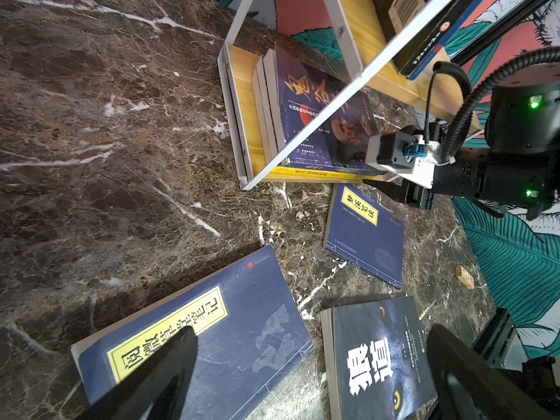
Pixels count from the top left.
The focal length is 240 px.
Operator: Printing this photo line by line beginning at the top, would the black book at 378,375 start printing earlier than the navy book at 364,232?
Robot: No
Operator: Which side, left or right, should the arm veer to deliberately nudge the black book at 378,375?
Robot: Right
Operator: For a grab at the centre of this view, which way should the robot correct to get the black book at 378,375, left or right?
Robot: Right
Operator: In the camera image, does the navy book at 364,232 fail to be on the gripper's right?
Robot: No
